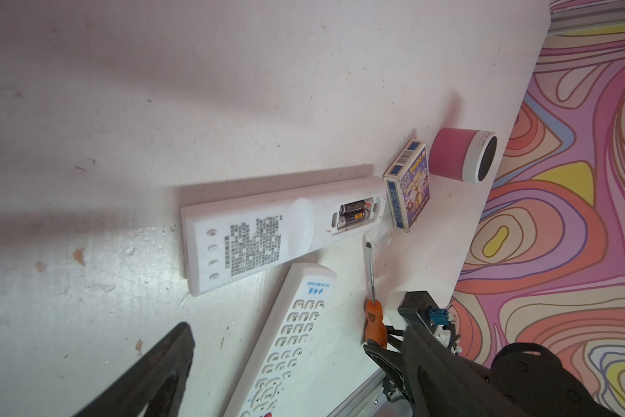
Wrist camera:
Input: If someone said the pink speaker is farther from the camera than the face-down remote control, would they be right or wrong?
Output: right
Input: Suppose the pink speaker stays put and the face-down remote control gets nudged away from it. Seen from the camera, does the face-down remote control slide left or right?
Output: left
Input: Flicking between left and right images of a stereo camera here, which would appear to jump more: the face-down remote control or the pink speaker?
Output: the face-down remote control
Input: Swinging the camera to the right, is the pink speaker lost from view later or earlier than the middle of the current shot?
Output: later
